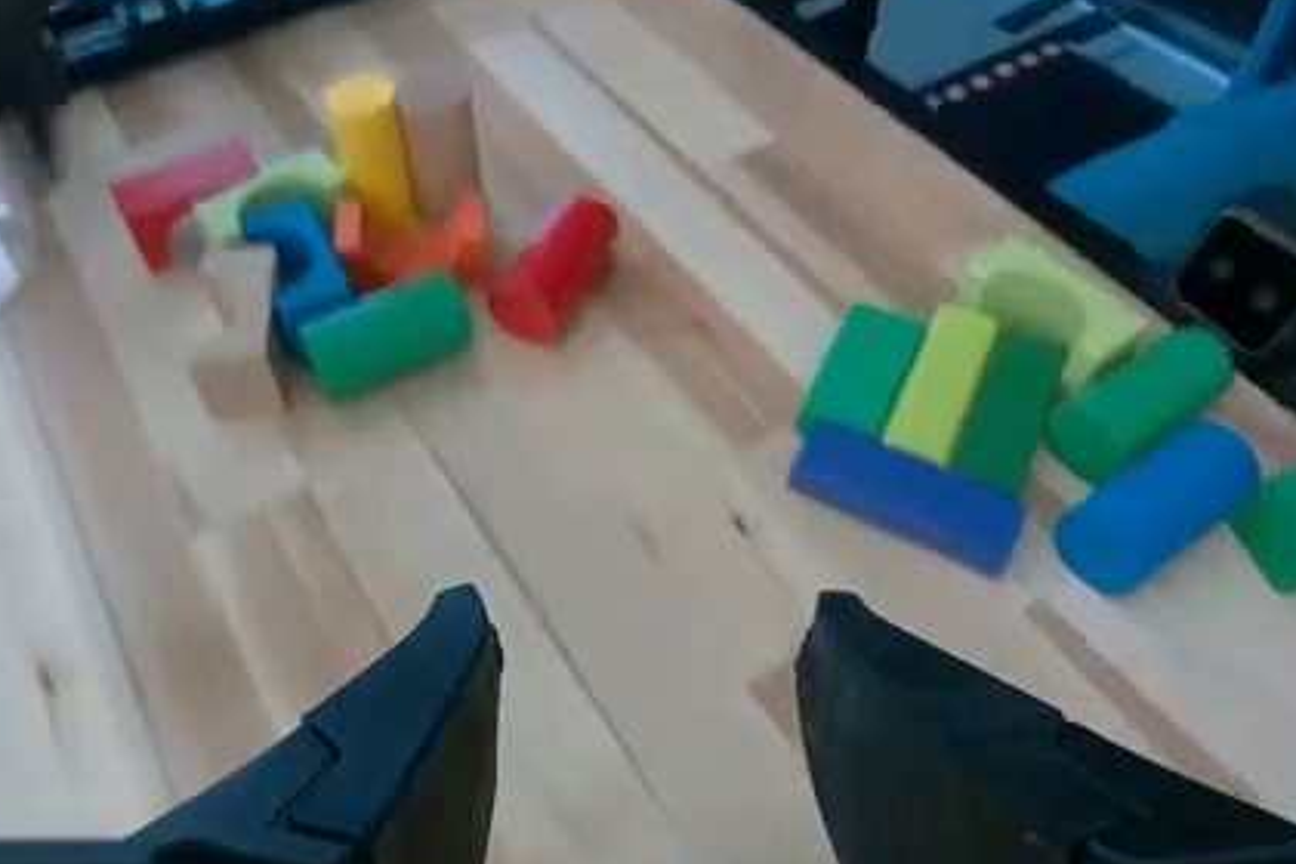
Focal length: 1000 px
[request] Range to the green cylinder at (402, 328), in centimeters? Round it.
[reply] It's 37 centimeters away.
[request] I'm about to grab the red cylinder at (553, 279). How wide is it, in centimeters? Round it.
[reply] About 3 centimeters across.
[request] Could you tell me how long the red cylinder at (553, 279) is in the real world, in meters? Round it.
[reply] About 0.07 meters.
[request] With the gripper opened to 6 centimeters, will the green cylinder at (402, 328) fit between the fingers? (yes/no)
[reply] Yes
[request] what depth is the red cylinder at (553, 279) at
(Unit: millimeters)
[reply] It's roughly 384 millimeters from the lens.
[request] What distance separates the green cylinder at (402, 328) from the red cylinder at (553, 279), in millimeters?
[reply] Estimated: 61 millimeters.
